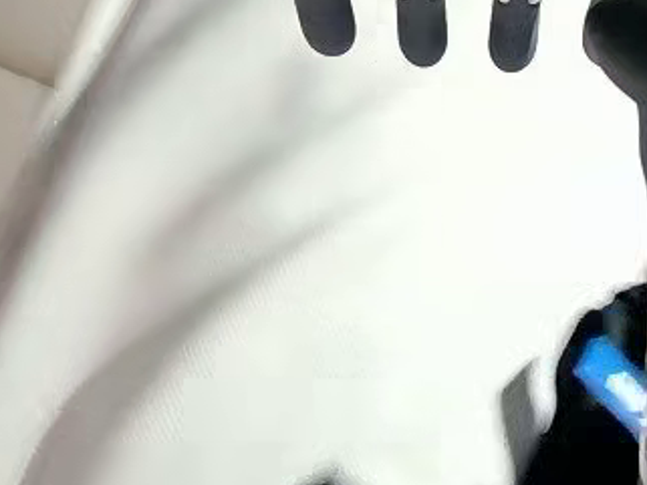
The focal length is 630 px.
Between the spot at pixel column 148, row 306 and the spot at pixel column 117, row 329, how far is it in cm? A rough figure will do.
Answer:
I'd say 2 cm.
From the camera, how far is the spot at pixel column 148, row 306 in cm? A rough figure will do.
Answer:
Its depth is about 35 cm.
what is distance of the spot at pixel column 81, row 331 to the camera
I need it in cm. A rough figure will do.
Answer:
Roughly 35 cm.
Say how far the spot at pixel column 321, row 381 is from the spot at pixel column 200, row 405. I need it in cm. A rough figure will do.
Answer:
That's roughly 6 cm.
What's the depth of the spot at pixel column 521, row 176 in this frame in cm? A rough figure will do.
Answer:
About 38 cm.
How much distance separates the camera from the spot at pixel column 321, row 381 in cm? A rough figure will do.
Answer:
The camera is 34 cm from the spot at pixel column 321, row 381.
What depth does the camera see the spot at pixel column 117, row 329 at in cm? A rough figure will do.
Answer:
Roughly 35 cm.
